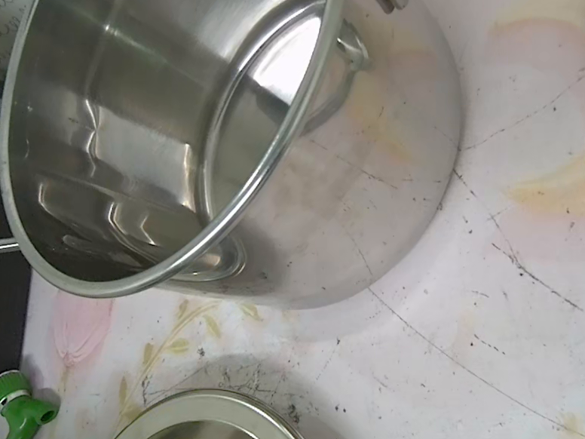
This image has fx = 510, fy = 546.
closer one (the surface at (537, 272), the surface at (80, 35)) = The surface at (537, 272).
estimated depth of the surface at (243, 327) = 42.3 cm.
lens-to-surface at (397, 425) distance = 32.0 cm.
depth at the surface at (440, 101) = 30.2 cm.
the surface at (574, 41) depth from viewpoint = 30.2 cm.
